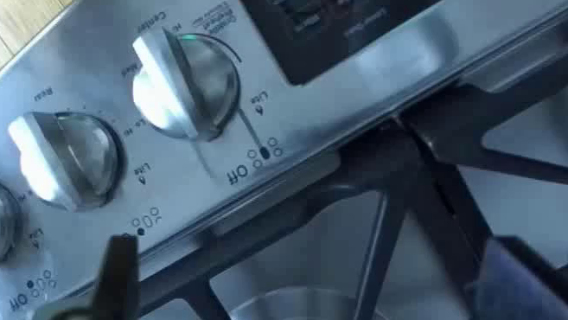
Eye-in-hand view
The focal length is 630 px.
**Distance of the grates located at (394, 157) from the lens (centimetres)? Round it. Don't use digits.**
Thirty-three centimetres.

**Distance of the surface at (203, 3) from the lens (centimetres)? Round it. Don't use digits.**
Thirty-two centimetres.

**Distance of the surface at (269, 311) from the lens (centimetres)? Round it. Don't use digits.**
Thirty-six centimetres.

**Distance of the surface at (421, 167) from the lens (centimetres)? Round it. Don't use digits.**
Thirty-three centimetres.

